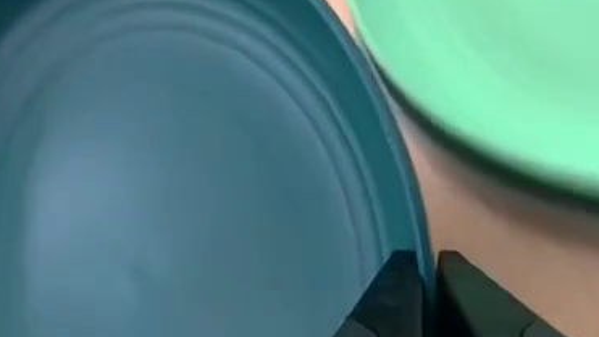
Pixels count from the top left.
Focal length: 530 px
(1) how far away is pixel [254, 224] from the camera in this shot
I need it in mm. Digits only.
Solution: 130
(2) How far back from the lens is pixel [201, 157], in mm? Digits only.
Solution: 139
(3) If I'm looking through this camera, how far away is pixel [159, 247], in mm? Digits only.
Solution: 143
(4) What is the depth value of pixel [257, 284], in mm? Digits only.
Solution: 129
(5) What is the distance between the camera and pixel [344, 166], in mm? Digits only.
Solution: 119
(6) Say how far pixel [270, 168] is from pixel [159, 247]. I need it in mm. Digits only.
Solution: 39
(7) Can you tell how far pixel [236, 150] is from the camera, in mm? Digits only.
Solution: 134
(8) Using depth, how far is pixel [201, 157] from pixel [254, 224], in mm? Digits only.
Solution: 23
